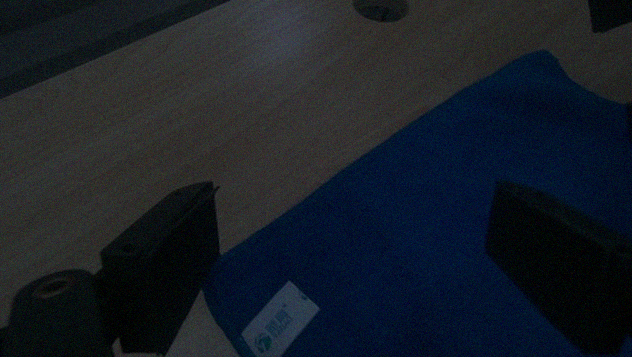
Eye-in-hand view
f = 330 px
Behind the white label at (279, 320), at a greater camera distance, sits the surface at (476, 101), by 73 mm.
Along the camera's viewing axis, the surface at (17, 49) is 1073 mm out.
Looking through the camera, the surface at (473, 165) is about 203 mm away.
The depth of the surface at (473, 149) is 209 mm.
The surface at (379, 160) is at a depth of 202 mm.
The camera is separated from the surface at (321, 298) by 161 mm.
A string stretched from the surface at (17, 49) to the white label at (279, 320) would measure 1423 mm.
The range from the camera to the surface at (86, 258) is 168 mm.
